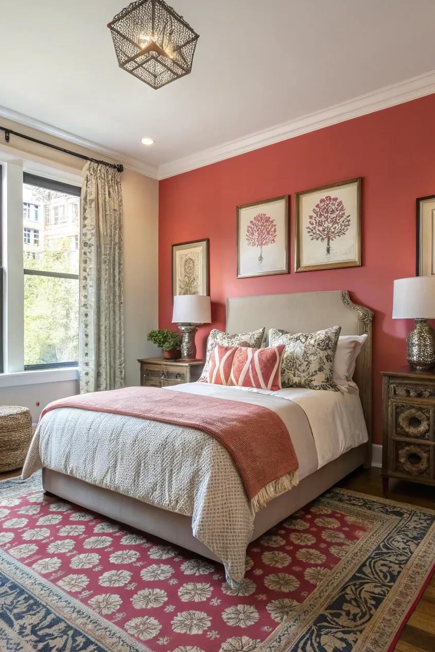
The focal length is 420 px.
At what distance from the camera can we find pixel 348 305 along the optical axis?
3.46m

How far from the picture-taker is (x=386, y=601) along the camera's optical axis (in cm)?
167

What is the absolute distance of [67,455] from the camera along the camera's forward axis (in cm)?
243

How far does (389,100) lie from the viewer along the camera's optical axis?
333 centimetres

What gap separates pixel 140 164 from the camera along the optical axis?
15.9 feet

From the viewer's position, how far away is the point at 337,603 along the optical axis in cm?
166

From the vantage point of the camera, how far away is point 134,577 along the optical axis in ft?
6.08

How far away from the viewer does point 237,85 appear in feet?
10.7

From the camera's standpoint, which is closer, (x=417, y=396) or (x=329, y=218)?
(x=417, y=396)

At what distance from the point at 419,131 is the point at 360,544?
2.92m

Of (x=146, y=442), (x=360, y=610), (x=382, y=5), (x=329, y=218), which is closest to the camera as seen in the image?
(x=360, y=610)

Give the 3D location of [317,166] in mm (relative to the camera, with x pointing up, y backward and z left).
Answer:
(1399, -3763, -880)

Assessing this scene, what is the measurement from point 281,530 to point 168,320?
3.10 meters

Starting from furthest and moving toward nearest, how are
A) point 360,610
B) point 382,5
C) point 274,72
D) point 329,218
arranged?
point 329,218 → point 274,72 → point 382,5 → point 360,610

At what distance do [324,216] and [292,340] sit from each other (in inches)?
47.6

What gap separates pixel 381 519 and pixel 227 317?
243cm

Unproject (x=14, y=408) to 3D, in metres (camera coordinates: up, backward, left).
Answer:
(-0.69, -3.48, 1.68)

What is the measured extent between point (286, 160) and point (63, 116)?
203 centimetres

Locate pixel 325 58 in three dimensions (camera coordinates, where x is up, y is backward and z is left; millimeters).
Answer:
(1812, -2924, -733)

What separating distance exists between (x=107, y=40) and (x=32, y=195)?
1.77 m

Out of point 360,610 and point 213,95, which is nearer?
point 360,610

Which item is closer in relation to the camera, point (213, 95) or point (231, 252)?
point (213, 95)

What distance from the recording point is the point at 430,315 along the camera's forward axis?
2.71m
